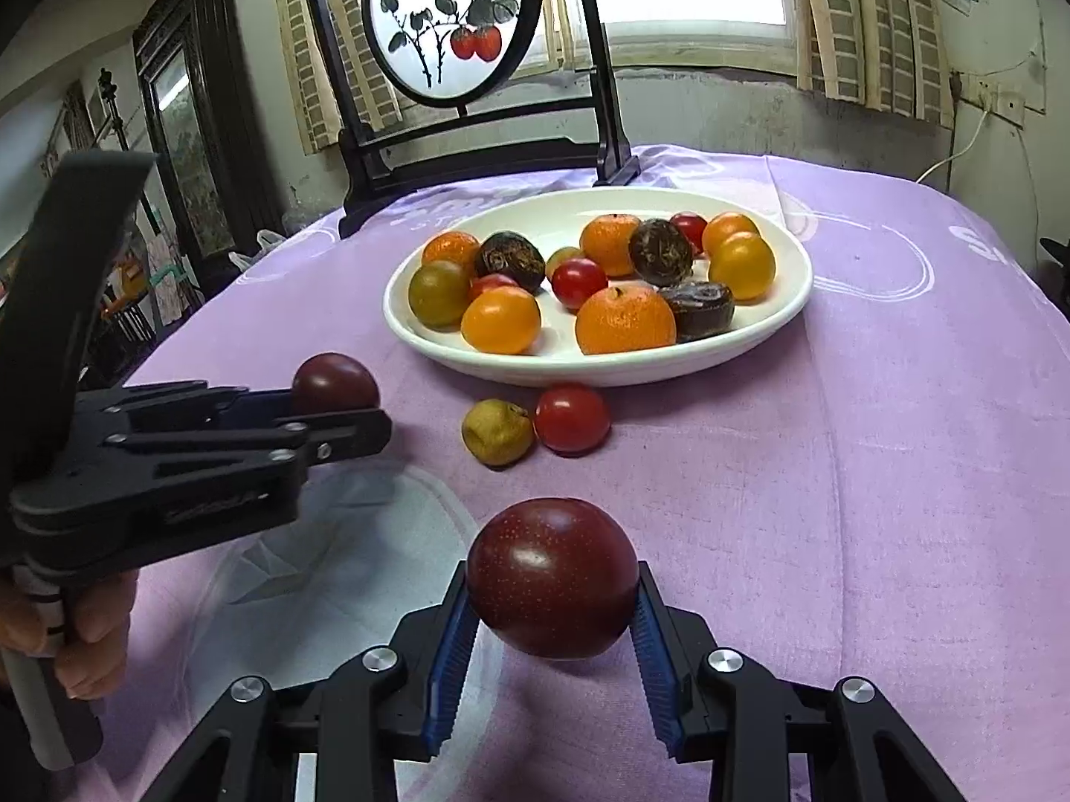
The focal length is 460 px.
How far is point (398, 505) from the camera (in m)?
0.185
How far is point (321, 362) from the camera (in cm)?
16.3
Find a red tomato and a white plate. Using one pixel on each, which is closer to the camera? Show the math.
Red tomato: pixel (570, 412), depth ≈ 17.9 cm
White plate: pixel (553, 221), depth ≈ 33.4 cm
Comparison: 17.9 < 33.4
Closer to the camera: red tomato
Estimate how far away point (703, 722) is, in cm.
6.5
